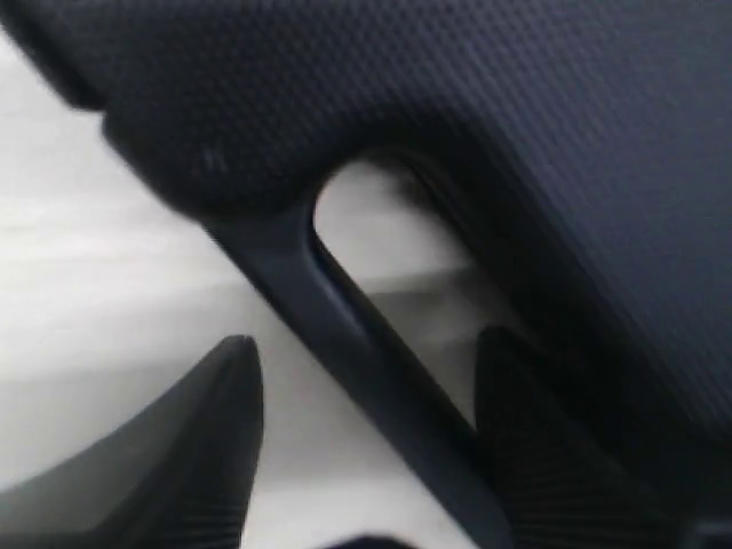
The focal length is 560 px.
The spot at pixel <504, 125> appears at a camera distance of 3 inches.
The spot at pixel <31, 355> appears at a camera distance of 5 inches.
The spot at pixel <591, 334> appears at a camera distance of 4 inches.
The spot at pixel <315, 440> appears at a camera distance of 6 inches.
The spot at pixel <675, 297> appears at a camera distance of 3 inches.
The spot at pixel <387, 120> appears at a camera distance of 3 inches.
